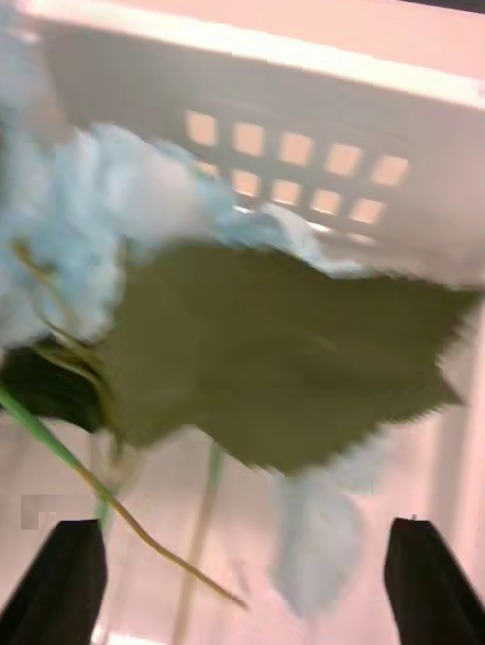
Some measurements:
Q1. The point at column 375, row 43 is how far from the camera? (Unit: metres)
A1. 0.324 metres.

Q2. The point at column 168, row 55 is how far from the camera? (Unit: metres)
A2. 0.194 metres.

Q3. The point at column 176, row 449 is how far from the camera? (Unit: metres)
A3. 0.262 metres.

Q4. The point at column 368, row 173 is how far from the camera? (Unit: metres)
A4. 0.231 metres.

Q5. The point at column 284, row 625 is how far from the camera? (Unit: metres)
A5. 0.243 metres.

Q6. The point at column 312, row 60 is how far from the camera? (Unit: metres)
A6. 0.183 metres.

